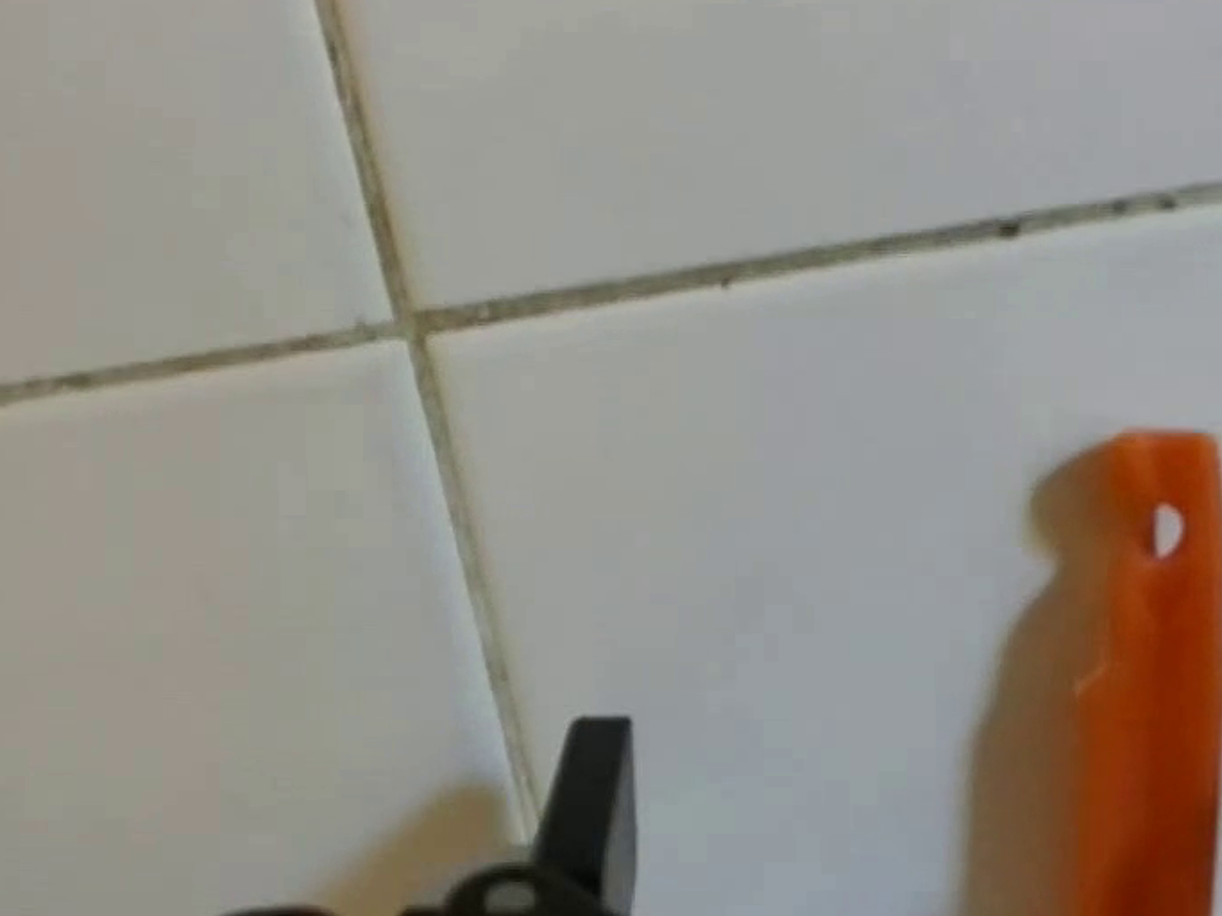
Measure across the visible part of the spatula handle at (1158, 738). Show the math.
Real size ~ 1.7 cm
Edges: (1079, 737), (1220, 739)
Apparent size = sqrt((1220 - 1079)**2 + (739 - 737)**2) = 141 px
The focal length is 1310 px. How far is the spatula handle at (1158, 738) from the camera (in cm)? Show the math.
Depth = focal length * real size / apparent size = 1310 * 1.7 / 141 = 15.8 cm
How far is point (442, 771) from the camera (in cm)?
17.4
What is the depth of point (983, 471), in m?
0.161
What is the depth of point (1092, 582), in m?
0.165
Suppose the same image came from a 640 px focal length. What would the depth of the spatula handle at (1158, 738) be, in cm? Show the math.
Depth = focal length * real size / apparent size = 640 * 1.7 / 141 = 7.7 cm
